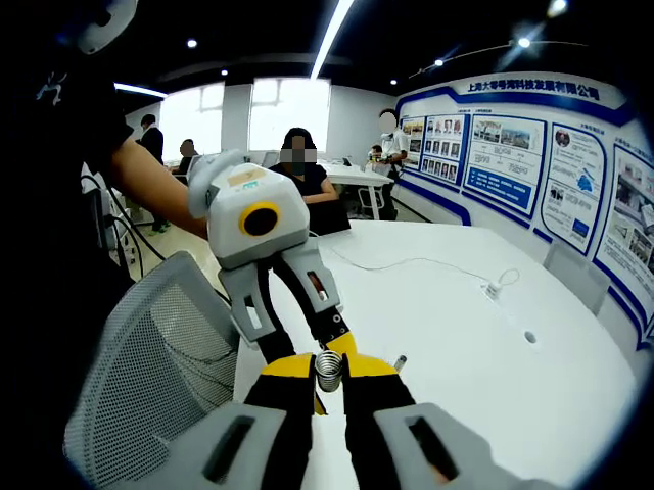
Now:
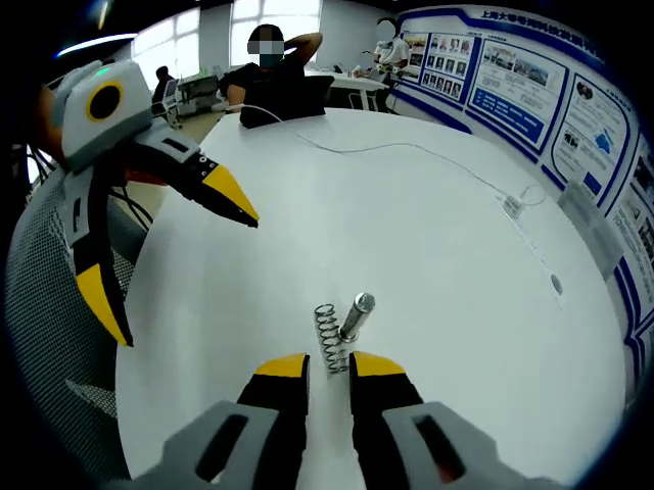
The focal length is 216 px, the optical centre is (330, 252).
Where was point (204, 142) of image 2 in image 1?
hidden
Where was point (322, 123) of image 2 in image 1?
[349, 237]
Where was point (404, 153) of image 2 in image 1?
[411, 263]
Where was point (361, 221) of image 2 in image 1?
[388, 319]
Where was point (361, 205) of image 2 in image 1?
[387, 309]
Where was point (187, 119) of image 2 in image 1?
hidden
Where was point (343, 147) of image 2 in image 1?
[369, 263]
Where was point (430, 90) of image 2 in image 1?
[429, 175]
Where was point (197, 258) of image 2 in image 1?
[292, 342]
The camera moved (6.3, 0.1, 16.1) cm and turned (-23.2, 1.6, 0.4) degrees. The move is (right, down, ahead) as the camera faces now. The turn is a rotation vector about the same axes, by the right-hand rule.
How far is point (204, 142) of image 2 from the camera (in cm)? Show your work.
In image 1: hidden, so can't triangulate
Estimated depth: about 36.4 cm
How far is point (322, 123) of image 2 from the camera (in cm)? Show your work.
In image 1: (349, 237)
Lens distortion: too large to triangulate
Estimated depth: about 45.5 cm
